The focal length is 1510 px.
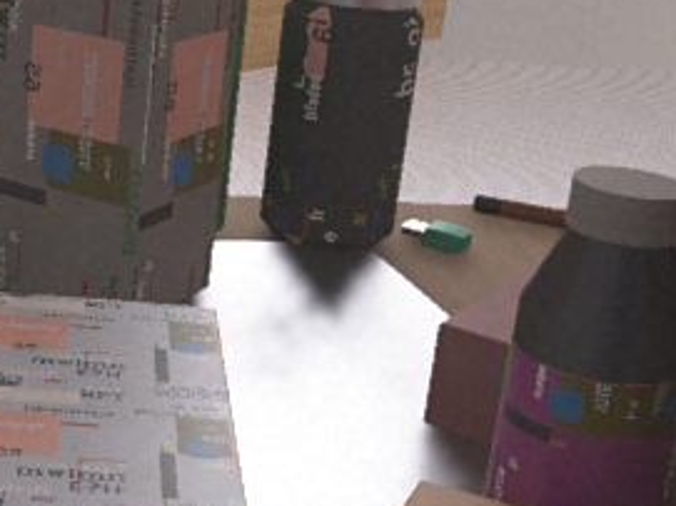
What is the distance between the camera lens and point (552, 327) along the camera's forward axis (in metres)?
0.41

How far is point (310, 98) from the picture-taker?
68.1cm

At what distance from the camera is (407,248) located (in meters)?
0.73

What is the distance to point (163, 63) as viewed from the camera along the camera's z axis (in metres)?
0.56

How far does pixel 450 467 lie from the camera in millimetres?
510

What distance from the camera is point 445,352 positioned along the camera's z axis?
0.53m

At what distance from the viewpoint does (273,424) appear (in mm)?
521
